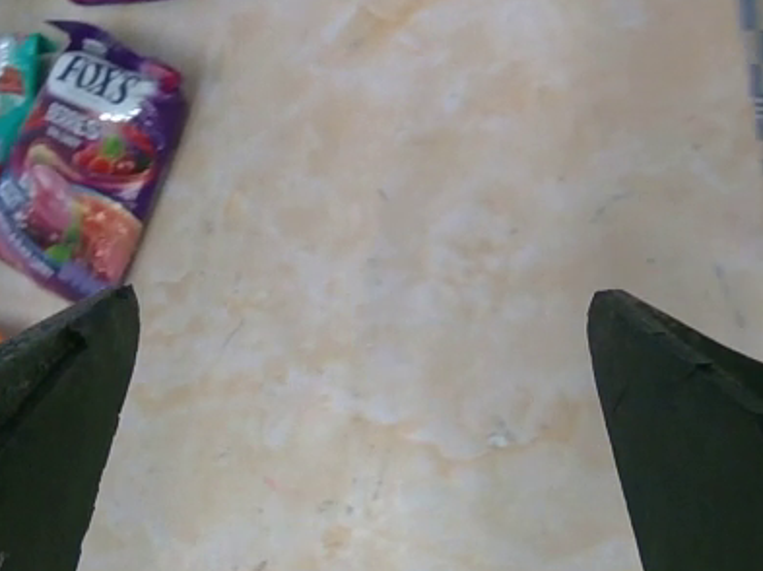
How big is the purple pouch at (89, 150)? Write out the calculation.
Real size ~ 14.5 cm
Endpoints: (42, 284), (127, 46)
Size in pixels = sqrt((127 - 42)**2 + (284 - 46)**2) = 253 px
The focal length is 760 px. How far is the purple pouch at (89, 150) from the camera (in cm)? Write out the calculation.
Distance = focal length * real size / size in pixels = 760 * 14.5 / 253 = 43.6 cm
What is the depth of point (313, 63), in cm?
39.3
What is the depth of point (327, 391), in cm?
34.1
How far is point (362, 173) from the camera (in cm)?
36.1
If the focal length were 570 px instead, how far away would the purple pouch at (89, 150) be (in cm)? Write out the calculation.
Distance = focal length * real size / size in pixels = 570 * 14.5 / 253 = 32.7 cm
